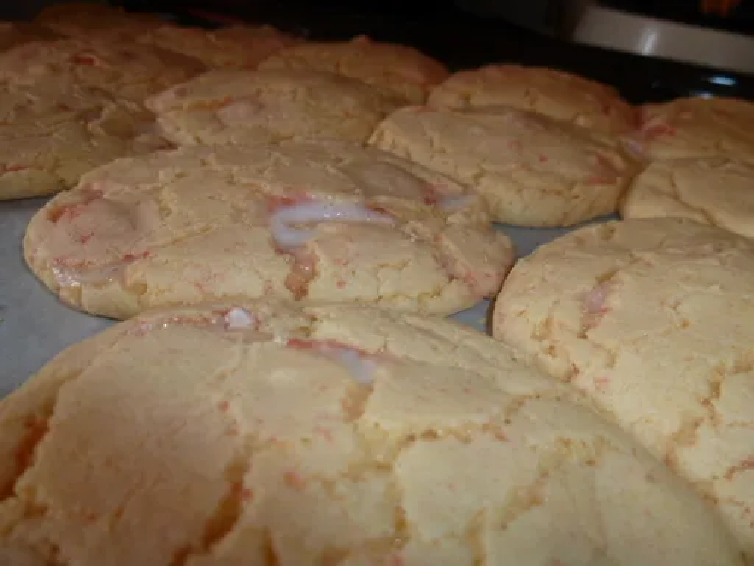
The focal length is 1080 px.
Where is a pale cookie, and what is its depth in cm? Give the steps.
Location: (267, 232)
Opposite edges: (28, 232), (505, 236)
Size in the image = √((505 - 28)² + (236 - 232)²) = 477 px
True size ≈ 7.3 cm
Distance from the camera = focal length × true size / size in the image = 1080 × 7.3 / 477 = 16.5 cm
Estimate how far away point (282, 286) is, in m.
0.16
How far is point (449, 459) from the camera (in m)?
0.13
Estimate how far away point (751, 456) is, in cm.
13.5
